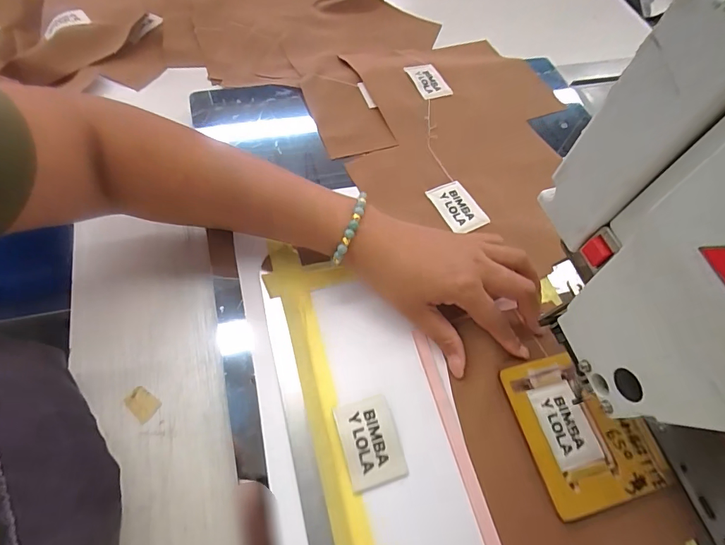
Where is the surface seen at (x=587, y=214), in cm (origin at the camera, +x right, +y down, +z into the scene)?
(12.0, -3.1, 21.9)

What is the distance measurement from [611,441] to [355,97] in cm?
40.9

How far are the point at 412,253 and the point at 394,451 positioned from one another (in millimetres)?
142

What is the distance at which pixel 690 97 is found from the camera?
0.16 metres

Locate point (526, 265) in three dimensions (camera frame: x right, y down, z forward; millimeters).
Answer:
(129, -5, 322)

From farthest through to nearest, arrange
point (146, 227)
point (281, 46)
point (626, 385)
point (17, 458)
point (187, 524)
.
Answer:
point (281, 46)
point (146, 227)
point (187, 524)
point (626, 385)
point (17, 458)

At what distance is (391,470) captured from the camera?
283mm

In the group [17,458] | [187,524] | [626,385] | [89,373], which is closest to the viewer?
[17,458]

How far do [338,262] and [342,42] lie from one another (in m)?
0.35

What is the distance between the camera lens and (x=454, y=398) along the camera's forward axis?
1.027ft

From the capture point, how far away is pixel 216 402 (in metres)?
0.32

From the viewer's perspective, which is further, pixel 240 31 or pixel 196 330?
pixel 240 31

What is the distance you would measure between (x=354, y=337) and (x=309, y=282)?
0.198 feet

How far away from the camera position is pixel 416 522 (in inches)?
10.60

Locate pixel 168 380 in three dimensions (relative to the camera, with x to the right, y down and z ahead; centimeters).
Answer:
(-15.3, 8.4, 32.2)

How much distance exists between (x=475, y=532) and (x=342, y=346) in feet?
0.51

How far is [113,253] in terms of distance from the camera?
0.36 m

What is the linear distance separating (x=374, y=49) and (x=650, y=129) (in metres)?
0.43

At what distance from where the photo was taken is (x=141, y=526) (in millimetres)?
273

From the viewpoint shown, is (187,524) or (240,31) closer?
(187,524)

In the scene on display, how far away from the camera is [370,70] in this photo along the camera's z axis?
1.603 ft

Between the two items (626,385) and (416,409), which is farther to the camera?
(416,409)

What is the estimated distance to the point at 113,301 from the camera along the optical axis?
1.137 ft
